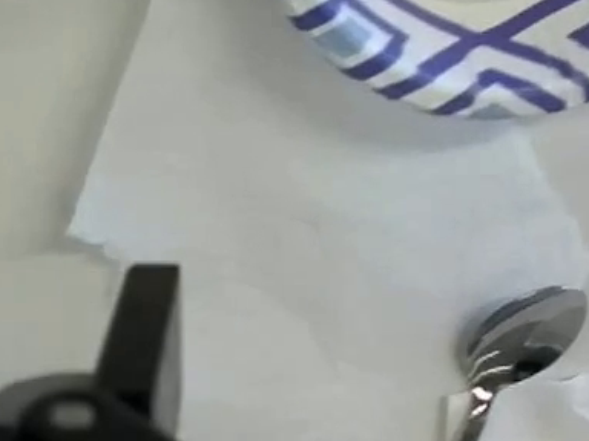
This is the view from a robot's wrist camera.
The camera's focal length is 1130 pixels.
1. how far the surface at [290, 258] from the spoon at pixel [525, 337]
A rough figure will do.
About 3 inches.
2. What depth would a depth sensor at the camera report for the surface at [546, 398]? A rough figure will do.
About 16 inches.
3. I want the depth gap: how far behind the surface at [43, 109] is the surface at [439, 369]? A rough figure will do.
About 3 inches.
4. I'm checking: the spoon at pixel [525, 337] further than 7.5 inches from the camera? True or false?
True.
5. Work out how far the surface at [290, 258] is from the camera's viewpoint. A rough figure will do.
About 14 inches.
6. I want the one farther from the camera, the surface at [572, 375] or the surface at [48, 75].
The surface at [572, 375].
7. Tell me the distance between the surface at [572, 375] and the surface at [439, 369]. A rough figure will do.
About 2 inches.
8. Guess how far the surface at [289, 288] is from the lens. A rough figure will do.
About 14 inches.
